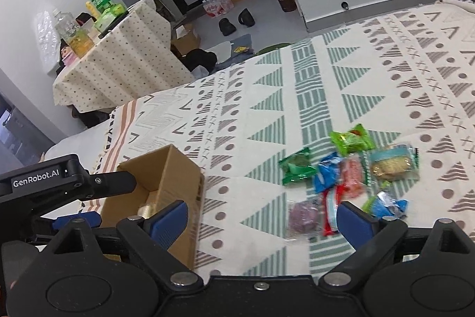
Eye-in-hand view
- Sweeping across the picture rightward, which of the dark green packet located at 297,167 or the biscuit gets touched last?
= the biscuit
- Which direction, left or right, must x grow across the image so that the biscuit gets a larger x than the dark green packet located at 297,167?
= right
